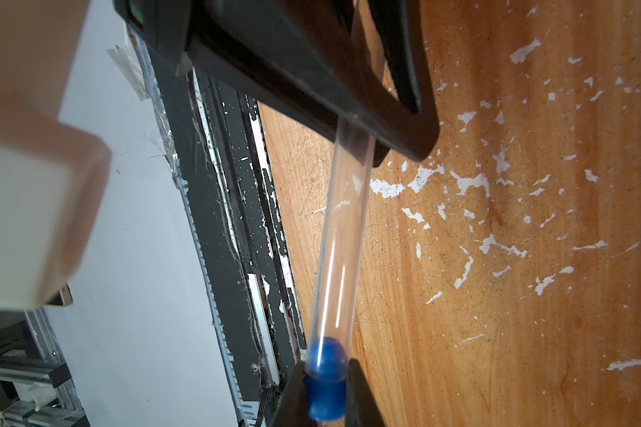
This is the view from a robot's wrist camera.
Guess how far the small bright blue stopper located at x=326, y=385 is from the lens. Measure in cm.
around 8.3 cm
